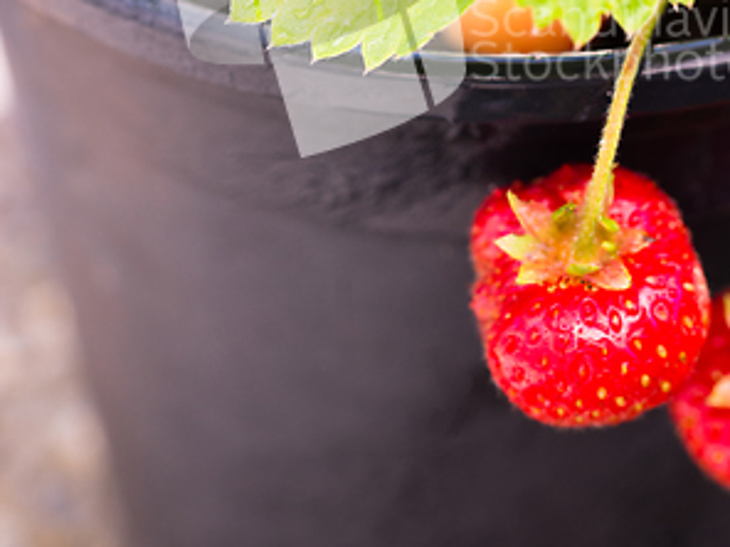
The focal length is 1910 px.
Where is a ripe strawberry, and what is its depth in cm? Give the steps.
Location: (588, 314)
Edge pixels: (541, 181), (632, 417)
Span in pixels = √((632 - 541)² + (417 - 181)²) = 253 px
Actual span ≈ 3.1 cm
Depth = focal length · actual span / span in pixels = 1910 · 3.1 / 253 = 23.4 cm
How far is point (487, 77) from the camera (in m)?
0.259
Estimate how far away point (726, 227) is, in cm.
29.4
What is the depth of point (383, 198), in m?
0.288
